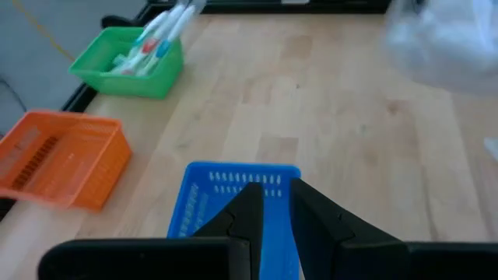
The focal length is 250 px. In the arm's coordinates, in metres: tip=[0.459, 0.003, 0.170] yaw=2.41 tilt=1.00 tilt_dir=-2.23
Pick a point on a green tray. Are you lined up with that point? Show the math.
Green tray: pixel (128, 63)
Spot straight below the gripper: (281, 264)
Gap right in the picture ≈ -0.218 m
Gap up in the picture ≈ 0.282 m
Picture right, in the arm's axes = (cos(yaw), sin(yaw)) = (cos(2.41), sin(2.41)) = (-0.744, 0.668)
Picture up, in the arm's axes = (-sin(yaw), cos(yaw)) = (-0.668, -0.744)
Move = gap right × picture right + gap up × picture up = -0.218 × (-0.744, 0.668) + 0.282 × (-0.668, -0.744) = (-0.026, -0.355) m
New position = tip + move = (0.459, 0.003) + (-0.026, -0.355) = (0.433, -0.352) m
Length of the move = √((-0.026)² + (-0.355)²) = 0.356 m
Lined up (within 0.02 m)? 0.356 ≥ 0.02, so no
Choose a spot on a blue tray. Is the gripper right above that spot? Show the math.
Blue tray: pixel (208, 204)
Spot straight below the gripper: (281, 264)
Gap right in the picture ≈ -0.075 m
Gap up in the picture ≈ 0.062 m
Picture right, in the arm's axes = (cos(yaw), sin(yaw)) = (cos(2.41), sin(2.41)) = (-0.744, 0.668)
Picture up, in the arm's axes = (-sin(yaw), cos(yaw)) = (-0.668, -0.744)
Move = gap right × picture right + gap up × picture up = -0.075 × (-0.744, 0.668) + 0.062 × (-0.668, -0.744) = (0.014, -0.096) m
New position = tip + move = (0.459, 0.003) + (0.014, -0.096) = (0.473, -0.093) m
Length of the move = √(0.014² + (-0.096)²) = 0.097 m
Lined up (within 0.02 m)? 0.097 ≥ 0.02, so no
